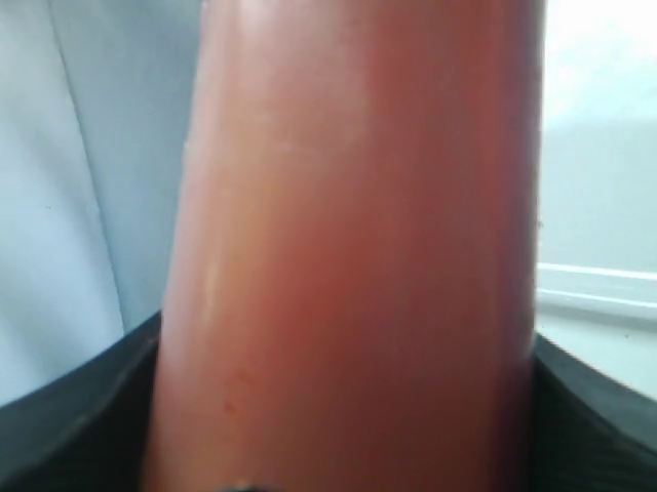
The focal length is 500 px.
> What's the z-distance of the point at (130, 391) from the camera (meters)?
about 0.081 meters
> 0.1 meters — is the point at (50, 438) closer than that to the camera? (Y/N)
Y
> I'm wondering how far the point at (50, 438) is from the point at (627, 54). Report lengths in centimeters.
about 28.8 centimeters
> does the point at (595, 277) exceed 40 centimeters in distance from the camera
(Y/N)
N
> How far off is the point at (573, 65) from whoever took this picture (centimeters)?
about 27.6 centimeters
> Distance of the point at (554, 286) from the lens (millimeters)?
about 250 millimeters
